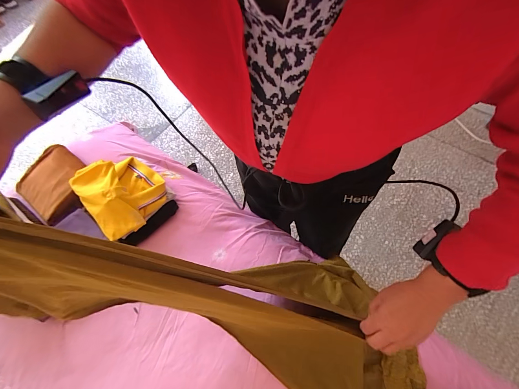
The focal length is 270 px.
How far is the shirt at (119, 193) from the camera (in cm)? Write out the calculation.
Edge pixels: (93, 162), (140, 228)
True span ≈ 21.8 cm
Span in the image = √((140 − 93)² + (228 − 162)²) = 81 px
Distance = focal length × true span ÷ span in the image = 270 × 21.8 ÷ 81 = 72.7 cm
